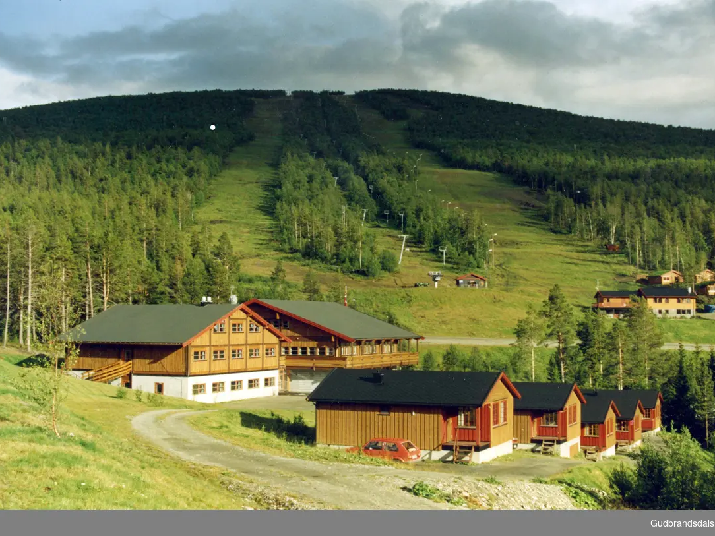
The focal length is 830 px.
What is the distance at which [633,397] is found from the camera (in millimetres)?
63380

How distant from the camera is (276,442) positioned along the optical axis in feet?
142

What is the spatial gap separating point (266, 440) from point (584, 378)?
139 feet

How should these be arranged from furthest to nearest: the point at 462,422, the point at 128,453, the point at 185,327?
the point at 185,327
the point at 462,422
the point at 128,453

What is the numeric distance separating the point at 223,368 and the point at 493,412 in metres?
30.1

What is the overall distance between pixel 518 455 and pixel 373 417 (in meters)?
9.04

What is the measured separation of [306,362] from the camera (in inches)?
2905

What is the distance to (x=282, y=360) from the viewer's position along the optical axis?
244ft

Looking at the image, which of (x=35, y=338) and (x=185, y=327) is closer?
(x=35, y=338)

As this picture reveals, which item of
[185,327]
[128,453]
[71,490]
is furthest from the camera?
[185,327]

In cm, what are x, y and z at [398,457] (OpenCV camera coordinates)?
(199, 929, 4051)

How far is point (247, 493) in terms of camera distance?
27066 mm

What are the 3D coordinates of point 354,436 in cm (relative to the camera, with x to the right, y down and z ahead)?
(-16, 892, 4359)

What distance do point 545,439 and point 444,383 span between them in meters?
10.1

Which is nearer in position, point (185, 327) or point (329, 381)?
point (329, 381)

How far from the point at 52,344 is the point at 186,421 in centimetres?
1735

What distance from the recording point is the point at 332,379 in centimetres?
4696

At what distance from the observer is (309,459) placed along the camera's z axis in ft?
122

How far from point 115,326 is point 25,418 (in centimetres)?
3927

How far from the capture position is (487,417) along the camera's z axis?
42365 millimetres

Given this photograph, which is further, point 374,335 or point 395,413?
point 374,335

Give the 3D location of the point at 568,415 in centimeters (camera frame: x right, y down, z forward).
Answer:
(1303, 914, 5110)

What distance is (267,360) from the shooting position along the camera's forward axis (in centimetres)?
7222
